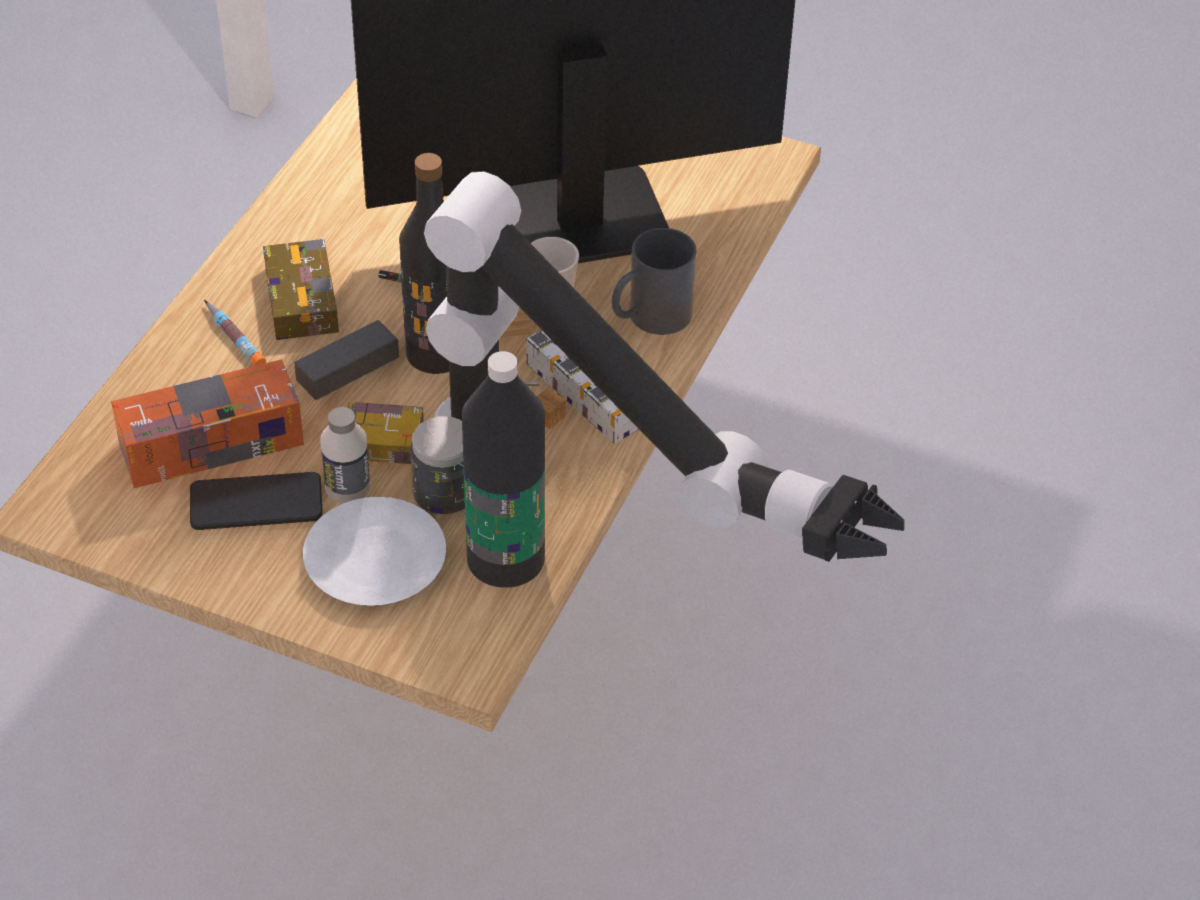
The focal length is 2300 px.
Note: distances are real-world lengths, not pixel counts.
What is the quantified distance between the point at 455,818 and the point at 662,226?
850mm

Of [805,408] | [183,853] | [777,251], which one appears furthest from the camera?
[777,251]

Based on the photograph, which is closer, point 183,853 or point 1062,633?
point 183,853

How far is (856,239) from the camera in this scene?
3.950m

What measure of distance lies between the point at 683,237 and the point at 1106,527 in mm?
1034

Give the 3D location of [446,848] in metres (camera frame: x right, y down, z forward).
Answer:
(-0.206, 0.535, 3.096)

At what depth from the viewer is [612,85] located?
9.327 feet

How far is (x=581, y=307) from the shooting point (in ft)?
8.190

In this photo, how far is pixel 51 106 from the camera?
4.153 metres

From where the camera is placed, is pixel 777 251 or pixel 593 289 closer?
pixel 593 289

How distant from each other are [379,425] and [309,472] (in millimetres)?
99

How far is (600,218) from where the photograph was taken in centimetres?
296.1

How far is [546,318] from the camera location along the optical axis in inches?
97.98

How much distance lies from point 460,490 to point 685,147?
0.610 m

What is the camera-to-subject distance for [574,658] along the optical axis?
3.320 meters

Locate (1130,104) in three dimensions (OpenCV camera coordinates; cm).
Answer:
(97.1, -63.2, 421.7)

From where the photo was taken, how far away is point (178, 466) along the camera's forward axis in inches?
104.67
